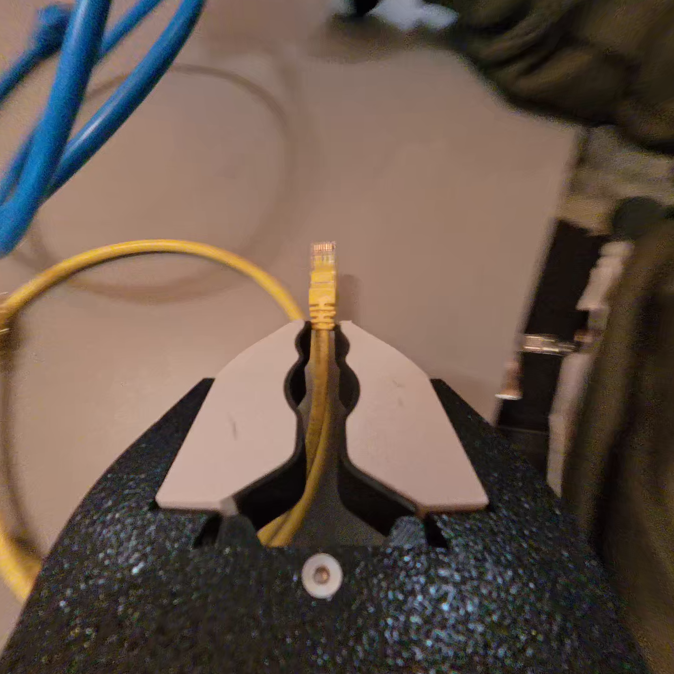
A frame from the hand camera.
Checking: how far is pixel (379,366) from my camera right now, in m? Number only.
0.100
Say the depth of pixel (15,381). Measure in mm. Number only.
157
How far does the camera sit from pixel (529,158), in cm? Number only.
21.4
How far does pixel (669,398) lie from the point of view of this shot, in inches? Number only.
5.9
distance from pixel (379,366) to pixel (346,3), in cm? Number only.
26.1
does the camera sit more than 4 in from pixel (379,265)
yep
